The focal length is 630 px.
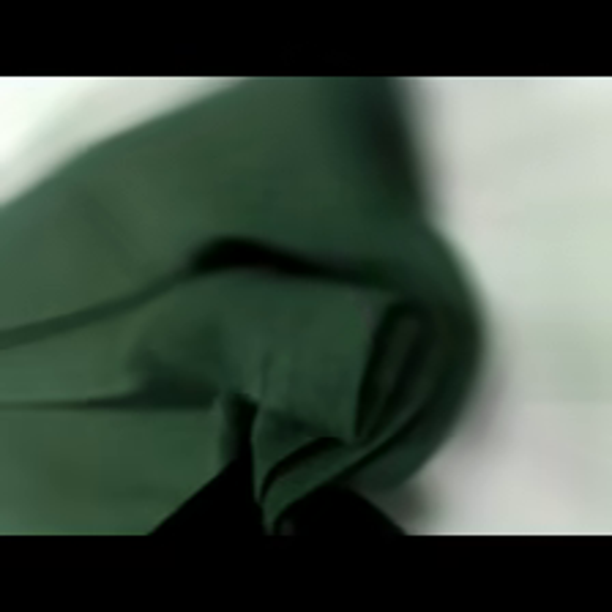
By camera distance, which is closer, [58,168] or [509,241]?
[509,241]

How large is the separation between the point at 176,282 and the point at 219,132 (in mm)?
48

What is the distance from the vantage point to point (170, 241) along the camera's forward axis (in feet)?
0.63

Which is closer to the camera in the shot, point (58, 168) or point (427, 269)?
point (427, 269)

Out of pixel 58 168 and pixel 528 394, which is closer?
pixel 528 394

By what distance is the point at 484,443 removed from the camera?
5.75 inches

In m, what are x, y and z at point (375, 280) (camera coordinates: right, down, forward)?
(0.027, -0.015, 0.155)

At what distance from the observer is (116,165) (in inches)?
7.66

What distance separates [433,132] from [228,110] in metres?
0.06

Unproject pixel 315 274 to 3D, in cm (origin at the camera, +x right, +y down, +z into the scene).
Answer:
(1.3, -1.7, 16.6)

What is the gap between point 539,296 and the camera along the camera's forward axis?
0.400ft

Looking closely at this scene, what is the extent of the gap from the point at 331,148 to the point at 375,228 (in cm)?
2.3

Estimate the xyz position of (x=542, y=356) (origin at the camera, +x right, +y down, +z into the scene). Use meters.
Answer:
(0.056, 0.003, 0.127)

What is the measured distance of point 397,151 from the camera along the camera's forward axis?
0.14m

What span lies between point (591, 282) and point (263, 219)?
0.09 meters

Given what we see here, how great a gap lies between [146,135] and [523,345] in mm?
122

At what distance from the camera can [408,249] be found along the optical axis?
14.9 centimetres

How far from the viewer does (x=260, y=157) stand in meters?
0.17

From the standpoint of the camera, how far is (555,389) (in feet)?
0.42

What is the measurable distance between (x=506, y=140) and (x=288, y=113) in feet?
0.20

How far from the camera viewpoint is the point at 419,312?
0.487 feet
